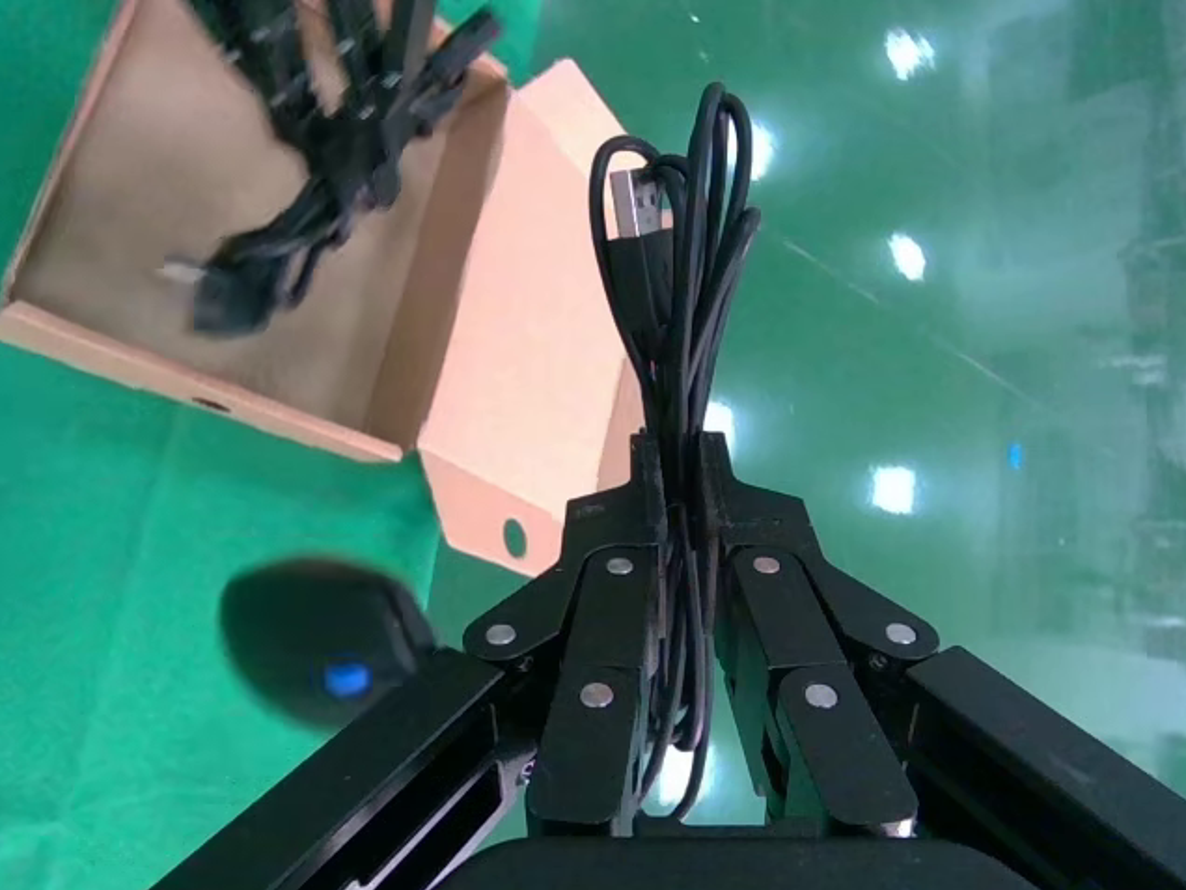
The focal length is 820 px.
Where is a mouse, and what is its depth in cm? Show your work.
Position in the image: (327, 635)
Edges: (245, 681), (395, 580)
Apparent size = √((395 − 245)² + (681 − 580)²) = 181 px
True size ≈ 9.0 cm
Depth = focal length × true size ÷ apparent size = 820 × 9.0 ÷ 181 = 40.8 cm
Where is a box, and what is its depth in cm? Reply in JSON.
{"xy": [442, 353], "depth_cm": 42.8}
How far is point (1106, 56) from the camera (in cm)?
325.2
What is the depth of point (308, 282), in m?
0.41
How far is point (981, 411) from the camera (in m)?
2.32
